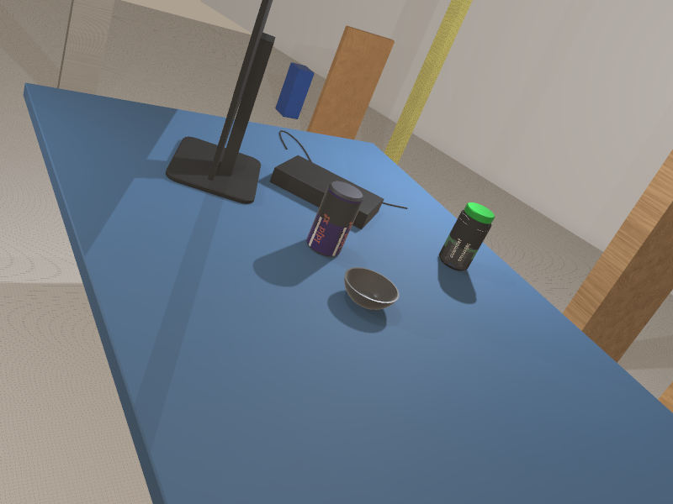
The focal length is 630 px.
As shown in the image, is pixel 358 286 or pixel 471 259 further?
pixel 471 259

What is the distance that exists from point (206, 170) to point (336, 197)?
0.30 metres

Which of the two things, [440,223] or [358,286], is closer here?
[358,286]

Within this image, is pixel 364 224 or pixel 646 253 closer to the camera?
pixel 364 224

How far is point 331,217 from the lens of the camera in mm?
1075

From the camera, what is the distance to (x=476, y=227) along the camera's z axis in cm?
121.5

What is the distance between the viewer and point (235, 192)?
46.13 inches

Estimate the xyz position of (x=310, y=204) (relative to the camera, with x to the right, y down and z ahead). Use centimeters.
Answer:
(-5.2, -9.7, 127.8)

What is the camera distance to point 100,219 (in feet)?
3.11

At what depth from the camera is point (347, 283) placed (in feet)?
3.25

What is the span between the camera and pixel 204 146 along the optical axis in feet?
4.27

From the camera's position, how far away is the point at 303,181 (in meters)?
1.27

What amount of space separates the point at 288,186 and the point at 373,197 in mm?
187

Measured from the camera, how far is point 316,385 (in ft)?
2.65

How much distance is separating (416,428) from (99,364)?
116.5 cm

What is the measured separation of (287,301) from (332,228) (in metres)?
0.19

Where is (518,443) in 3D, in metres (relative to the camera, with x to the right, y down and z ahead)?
(0.251, 0.264, 0.862)
